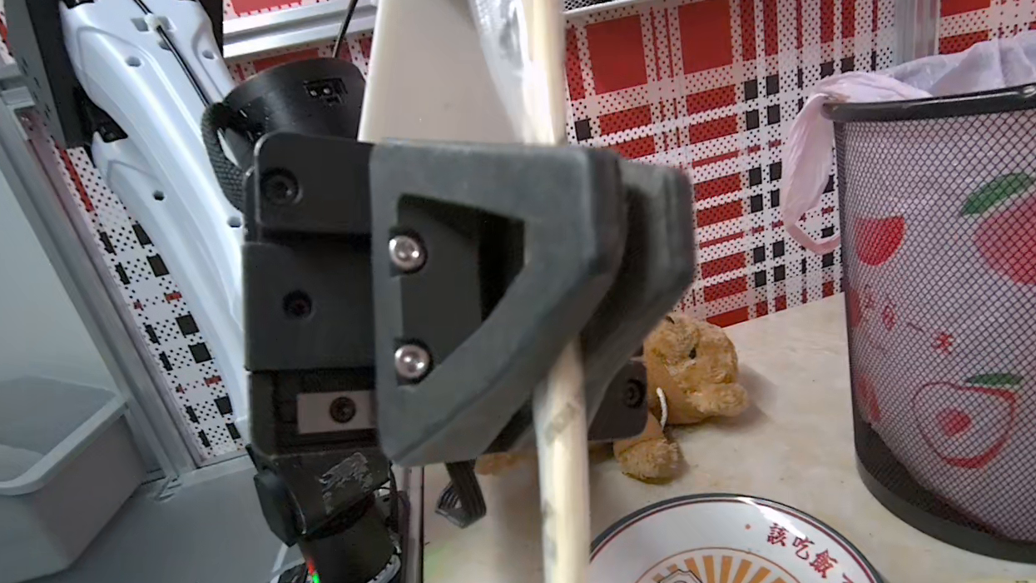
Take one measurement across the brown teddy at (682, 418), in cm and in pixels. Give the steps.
Real span ~ 15.6 cm
Endpoints: (663, 480), (711, 324)
Span in pixels = sqrt((711 - 663)**2 + (480 - 324)**2) = 163 px
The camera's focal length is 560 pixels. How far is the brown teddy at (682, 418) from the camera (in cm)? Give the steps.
Distance = focal length * real span / span in pixels = 560 * 15.6 / 163 = 53.6 cm
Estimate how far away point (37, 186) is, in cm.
56.7
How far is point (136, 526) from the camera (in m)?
0.601
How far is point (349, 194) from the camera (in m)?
0.131
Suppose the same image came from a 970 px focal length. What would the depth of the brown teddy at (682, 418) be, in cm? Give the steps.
Distance = focal length * real span / span in pixels = 970 * 15.6 / 163 = 92.8 cm
